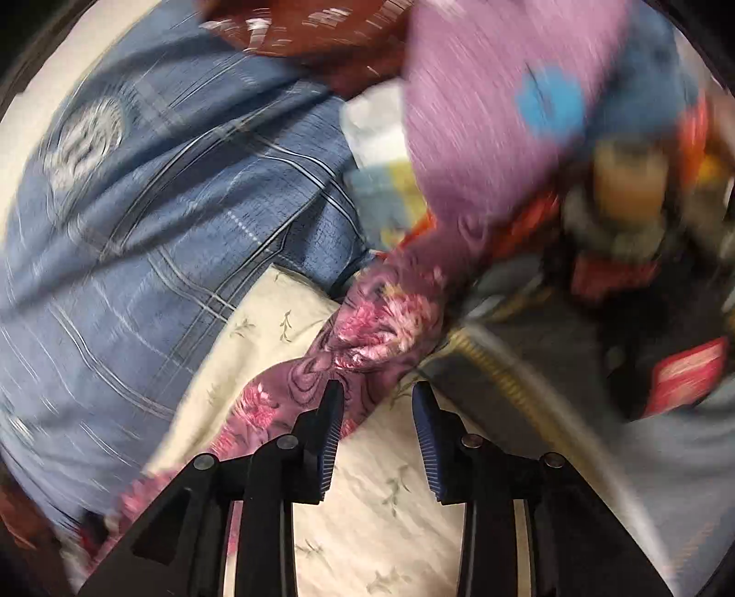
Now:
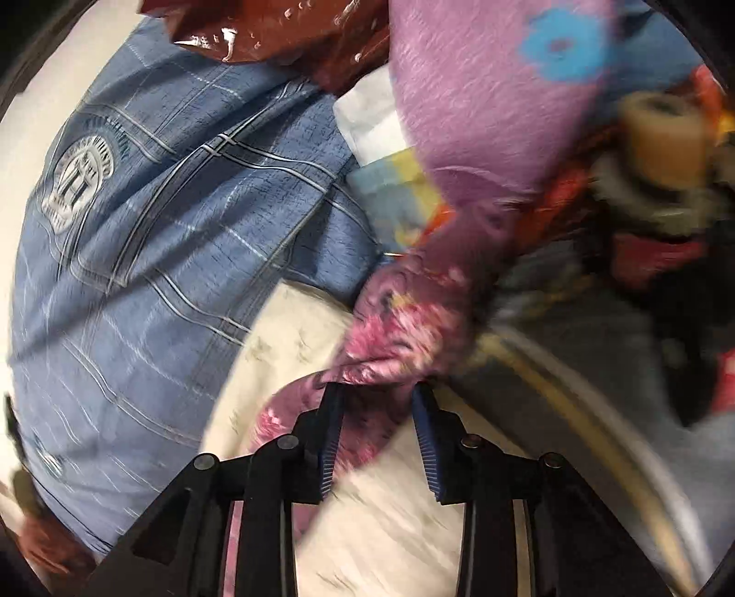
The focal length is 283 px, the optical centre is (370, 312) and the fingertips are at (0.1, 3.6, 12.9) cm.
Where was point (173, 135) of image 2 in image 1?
[187, 113]
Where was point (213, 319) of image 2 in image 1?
[202, 295]
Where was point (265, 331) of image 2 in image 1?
[250, 311]
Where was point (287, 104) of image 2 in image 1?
[298, 100]
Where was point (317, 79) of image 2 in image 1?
[328, 81]
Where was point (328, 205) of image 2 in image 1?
[323, 200]
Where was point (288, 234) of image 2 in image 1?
[283, 223]
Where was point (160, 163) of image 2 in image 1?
[171, 138]
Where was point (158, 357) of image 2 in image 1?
[143, 327]
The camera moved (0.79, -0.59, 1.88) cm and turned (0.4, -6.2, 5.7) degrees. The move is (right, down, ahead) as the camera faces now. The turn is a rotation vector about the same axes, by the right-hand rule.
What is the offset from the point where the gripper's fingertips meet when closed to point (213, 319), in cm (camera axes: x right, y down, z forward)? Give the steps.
In image 1: (202, 295)
Lens distortion: too large to triangulate
Estimated depth ~ 20.1 cm
Right of the camera ~ -12.6 cm
Down from the camera ~ 0.6 cm
From the fingertips = (right, down, depth) - fingertips = (-12.6, 0.6, 20.1) - (0.1, 3.6, 12.9) = (-12.7, -3.0, 7.2) cm
Would the fingertips close on that exact spot? no
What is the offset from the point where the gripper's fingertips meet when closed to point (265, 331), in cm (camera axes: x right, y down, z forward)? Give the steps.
In image 1: (250, 311)
Lens distortion: too large to triangulate
Estimated depth ~ 20.0 cm
Right of the camera ~ -7.8 cm
Down from the camera ~ 1.4 cm
From the fingertips = (right, down, depth) - fingertips = (-7.8, 1.4, 20.0) - (0.1, 3.6, 12.9) = (-7.9, -2.2, 7.1) cm
Would the fingertips close on that exact spot? no
